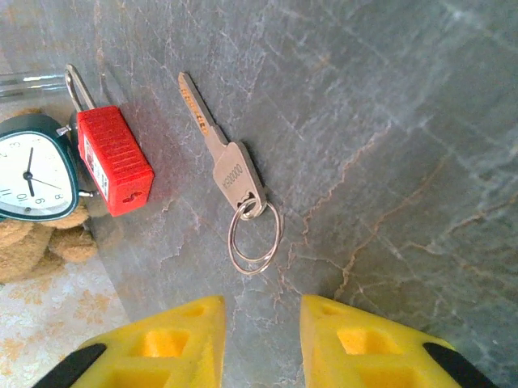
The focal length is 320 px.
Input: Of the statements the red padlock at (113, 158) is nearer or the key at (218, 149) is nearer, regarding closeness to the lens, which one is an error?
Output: the red padlock is nearer
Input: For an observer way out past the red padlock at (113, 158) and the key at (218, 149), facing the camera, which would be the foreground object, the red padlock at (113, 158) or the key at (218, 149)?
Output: the red padlock
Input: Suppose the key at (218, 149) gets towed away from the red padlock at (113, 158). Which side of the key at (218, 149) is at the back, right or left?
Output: left
